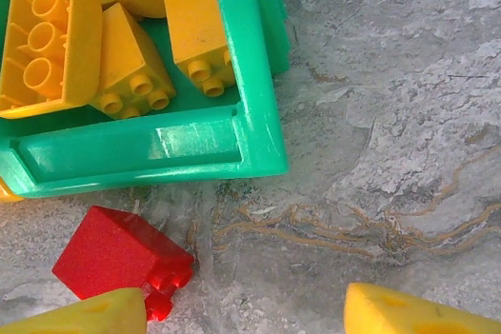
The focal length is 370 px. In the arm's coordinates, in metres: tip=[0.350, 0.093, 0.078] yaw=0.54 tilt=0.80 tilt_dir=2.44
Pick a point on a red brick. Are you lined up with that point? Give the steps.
Red brick: pixel (121, 253)
Spot straight below the gripper: (293, 294)
Error right in the picture ≈ -0.059 m
Error up in the picture ≈ 0.017 m
Picture right, in the arm's axes = (cos(yaw), sin(yaw)) = (cos(0.54), sin(0.54)) = (0.858, 0.514)
Picture up, in the arm's axes = (-sin(yaw), cos(yaw)) = (-0.514, 0.858)
Move = error right × picture right + error up × picture up = -0.059 × (0.858, 0.514) + 0.017 × (-0.514, 0.858) = (-0.059, -0.016) m
Target = tip + move = (0.350, 0.093) + (-0.059, -0.016) = (0.291, 0.077) m
Length of the move = √((-0.059)² + (-0.016)²) = 0.061 m
Lined up (within 0.02 m)? 0.061 ≥ 0.02, so no
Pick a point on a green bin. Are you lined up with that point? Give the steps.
Green bin: pixel (144, 148)
Spot straight below the gripper: (293, 294)
Error right in the picture ≈ -0.044 m
Error up in the picture ≈ 0.053 m
Picture right, in the arm's axes = (cos(yaw), sin(yaw)) = (cos(0.54), sin(0.54)) = (0.858, 0.514)
Picture up, in the arm's axes = (-sin(yaw), cos(yaw)) = (-0.514, 0.858)
Move = error right × picture right + error up × picture up = -0.044 × (0.858, 0.514) + 0.053 × (-0.514, 0.858) = (-0.065, 0.023) m
Target = tip + move = (0.350, 0.093) + (-0.065, 0.023) = (0.285, 0.116) m
Length of the move = √((-0.065)² + 0.023²) = 0.069 m
Lined up (within 0.02 m)? 0.069 ≥ 0.02, so no
